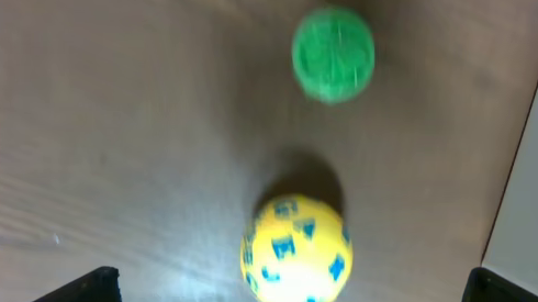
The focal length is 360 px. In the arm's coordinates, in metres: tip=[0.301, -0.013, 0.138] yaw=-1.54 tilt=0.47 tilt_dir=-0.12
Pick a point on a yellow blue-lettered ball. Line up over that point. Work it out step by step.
Yellow blue-lettered ball: pixel (295, 246)
Going straight down, the gripper lands at: (271, 224)
Gap right in the image: about 0.013 m
Gap up in the image: about -0.009 m
Image right, in the arm's axes = (cos(yaw), sin(yaw)) = (cos(-1.54), sin(-1.54)) = (0.031, -1.000)
Image up, in the arm's axes = (-sin(yaw), cos(yaw)) = (1.000, 0.031)
Move = gap right * image right + gap up * image up = 0.013 * (0.031, -1.000) + (-0.009) * (1.000, 0.031) = (-0.009, -0.013) m
Goal = tip + move = (0.301, -0.013) + (-0.009, -0.013) = (0.292, -0.026) m
Length of the move = sqrt((-0.009)^2 + (-0.013)^2) = 0.016 m
Already lined up (within 0.02 m)? 0.016 < 0.02, so yes
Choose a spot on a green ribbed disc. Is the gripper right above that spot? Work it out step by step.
Green ribbed disc: pixel (334, 44)
Going straight down, the gripper lands at: (271, 224)
Gap right in the image: about 0.038 m
Gap up in the image: about 0.107 m
Image right, in the arm's axes = (cos(yaw), sin(yaw)) = (cos(-1.54), sin(-1.54)) = (0.031, -1.000)
Image up, in the arm's axes = (-sin(yaw), cos(yaw)) = (1.000, 0.031)
Move = gap right * image right + gap up * image up = 0.038 * (0.031, -1.000) + 0.107 * (1.000, 0.031) = (0.108, -0.035) m
Goal = tip + move = (0.301, -0.013) + (0.108, -0.035) = (0.409, -0.048) m
Length of the move = sqrt(0.108^2 + (-0.035)^2) = 0.114 m
Lined up (within 0.02 m)? 0.114 >= 0.02, so no
